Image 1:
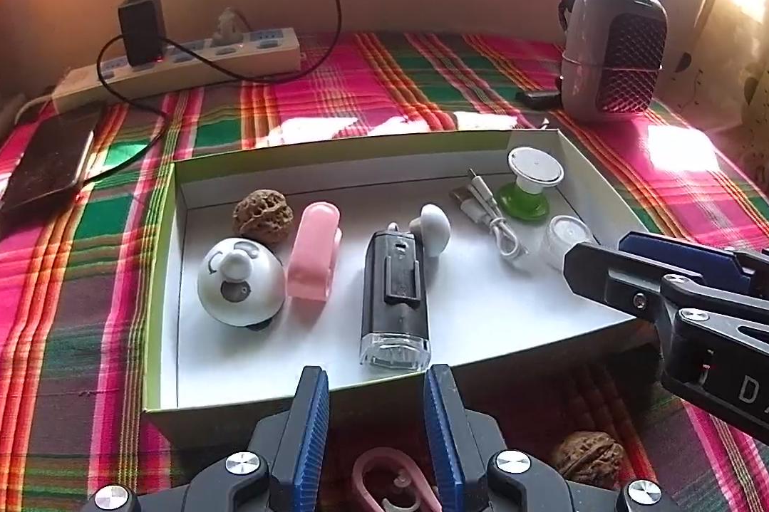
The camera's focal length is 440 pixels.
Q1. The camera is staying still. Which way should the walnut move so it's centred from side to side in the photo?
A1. left

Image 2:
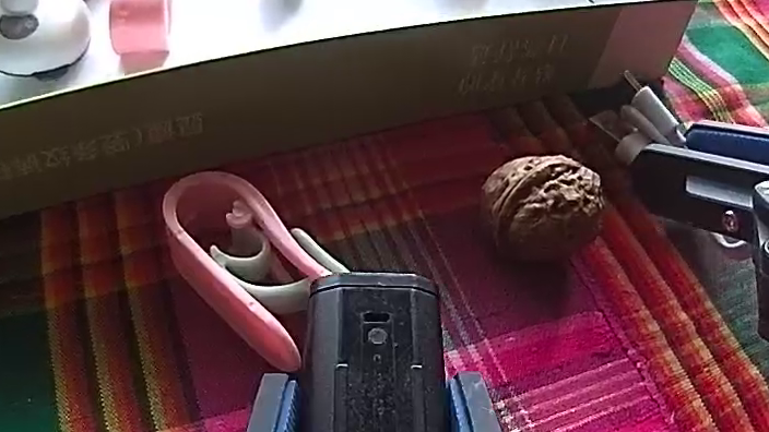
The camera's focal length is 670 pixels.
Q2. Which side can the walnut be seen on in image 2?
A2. right

